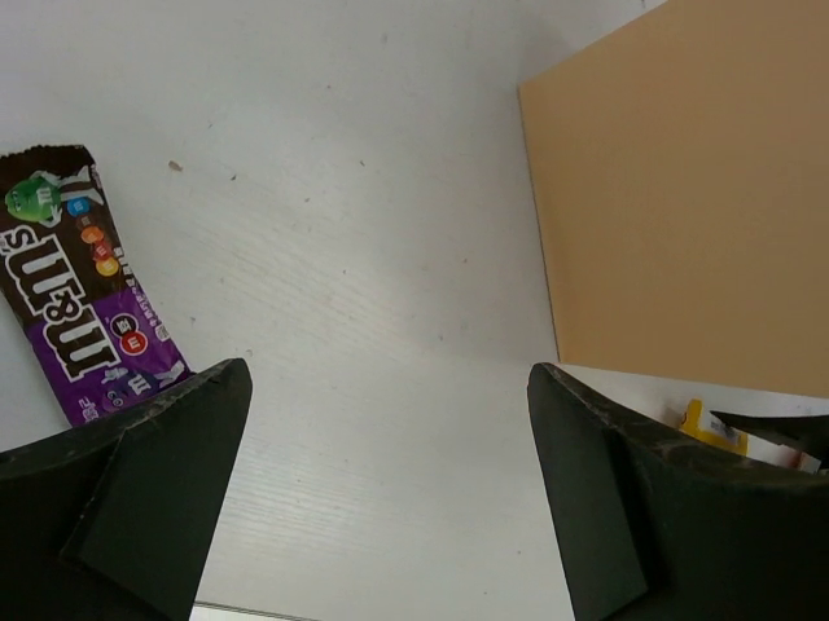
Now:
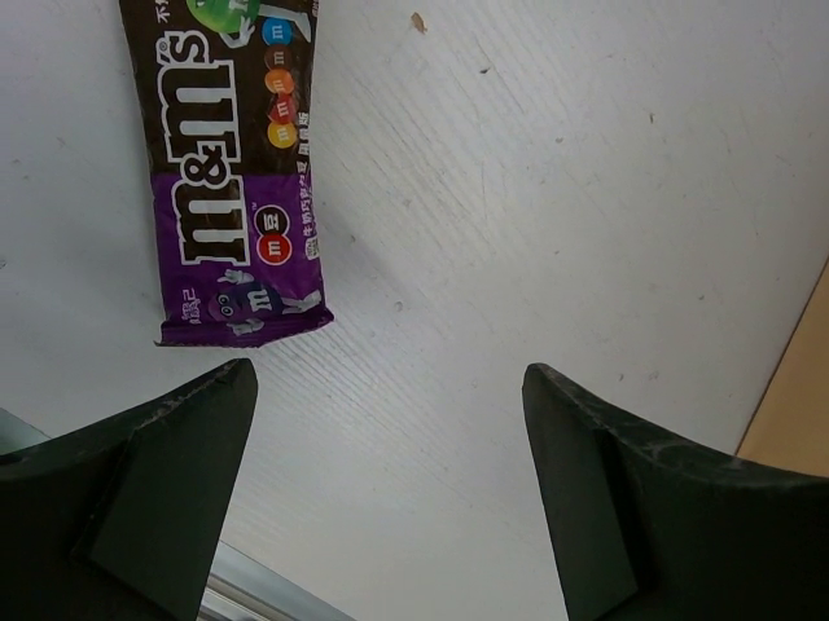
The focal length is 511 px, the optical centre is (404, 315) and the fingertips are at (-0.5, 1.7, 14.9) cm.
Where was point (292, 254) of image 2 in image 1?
[148, 341]
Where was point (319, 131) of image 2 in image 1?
[135, 256]
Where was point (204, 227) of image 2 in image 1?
[76, 348]
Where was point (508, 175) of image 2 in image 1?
[283, 234]
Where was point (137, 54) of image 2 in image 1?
out of view
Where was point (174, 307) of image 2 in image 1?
[76, 417]
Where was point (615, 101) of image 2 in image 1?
[332, 162]
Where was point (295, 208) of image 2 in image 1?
[138, 310]
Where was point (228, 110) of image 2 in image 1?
[64, 265]
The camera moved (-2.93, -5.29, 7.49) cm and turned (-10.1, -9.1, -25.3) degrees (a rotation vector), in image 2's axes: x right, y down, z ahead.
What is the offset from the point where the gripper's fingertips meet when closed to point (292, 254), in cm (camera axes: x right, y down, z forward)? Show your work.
In image 1: (148, 341)
Lens distortion: small
Corrected for the turn = (148, 341) rotated by (10.1, 9.1, 25.3) degrees = (268, 163)
Parallax in y = 163 - 254 = -91 px
Pixels from centre = 163 - 315 = -152 px
Depth = (focal length * move down - pixels from centre * move ahead) / parallax = (511 * (-5.29) - (-152) * 7.49) / (-91) = (-2703.19 - (-1138.48)) / (-91) = -1564.71 / (-91) = 17.2 cm
Right of the camera = (x - centre x) * depth / focal length = (292 - 404) * 17.2 / 511 = -3.8 cm
Down from the camera = (y - centre y) * depth / focal length = (254 - 315) * 17.2 / 511 = -2.1 cm
From the fingertips = (right, down, depth) - fingertips = (-3.8, -2.1, 17.2) - (-0.5, 1.7, 14.9) = (-3.3, -3.8, 2.3) cm
Between the fingers? no
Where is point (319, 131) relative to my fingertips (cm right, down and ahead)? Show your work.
In image 1: (135, 256)
Lens distortion: small
Corrected for the turn = (135, 256) rotated by (10.1, 9.1, 25.3) degrees = (287, 78)
Parallax in y = 78 - 131 = -53 px
Pixels from centre = 78 - 315 = -237 px
Depth = (focal length * move down - pixels from centre * move ahead) / parallax = (511 * (-5.29) - (-237) * 7.49) / (-53) = (-2703.19 - (-1775.13)) / (-53) = -928.06 / (-53) = 17.5 cm
Right of the camera = (x - centre x) * depth / focal length = (319 - 404) * 17.5 / 511 = -2.9 cm
Down from the camera = (y - centre y) * depth / focal length = (131 - 315) * 17.5 / 511 = -6.3 cm
From the fingertips = (right, down, depth) - fingertips = (-2.9, -6.3, 17.5) - (-0.5, 1.7, 14.9) = (-2.4, -8.0, 2.6) cm
Between the fingers? no
